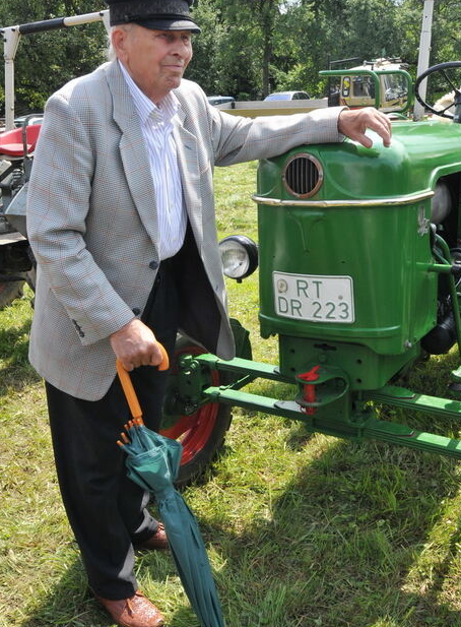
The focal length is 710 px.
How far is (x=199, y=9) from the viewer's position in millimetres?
36211

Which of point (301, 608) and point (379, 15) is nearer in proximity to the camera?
point (301, 608)

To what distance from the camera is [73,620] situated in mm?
2329

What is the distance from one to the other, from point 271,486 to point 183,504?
123 centimetres

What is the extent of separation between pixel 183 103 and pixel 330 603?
5.51ft

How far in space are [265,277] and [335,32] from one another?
34907 mm

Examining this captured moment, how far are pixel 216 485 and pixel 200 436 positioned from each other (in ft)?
0.75

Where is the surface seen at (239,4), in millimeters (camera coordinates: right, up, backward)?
(432, 15345, -35540)

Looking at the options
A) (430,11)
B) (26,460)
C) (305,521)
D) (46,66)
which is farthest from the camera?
(46,66)

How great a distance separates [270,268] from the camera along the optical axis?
2481 mm

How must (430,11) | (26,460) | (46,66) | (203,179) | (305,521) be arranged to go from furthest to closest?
(46,66) → (430,11) → (26,460) → (305,521) → (203,179)

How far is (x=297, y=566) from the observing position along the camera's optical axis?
101 inches

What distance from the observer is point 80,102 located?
180 cm

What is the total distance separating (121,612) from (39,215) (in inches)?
51.7

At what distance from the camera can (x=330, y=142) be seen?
7.33ft

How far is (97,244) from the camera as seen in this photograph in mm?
1911

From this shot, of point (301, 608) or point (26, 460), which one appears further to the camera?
point (26, 460)

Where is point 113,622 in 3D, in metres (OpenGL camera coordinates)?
(-0.38, -1.01, -2.32)

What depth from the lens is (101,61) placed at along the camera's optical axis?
25.3 metres

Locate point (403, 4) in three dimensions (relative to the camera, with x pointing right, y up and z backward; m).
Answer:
(8.42, 15.01, -34.70)

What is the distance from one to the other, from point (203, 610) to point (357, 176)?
134 centimetres

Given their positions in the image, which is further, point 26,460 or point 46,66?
point 46,66

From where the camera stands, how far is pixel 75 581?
8.16 ft
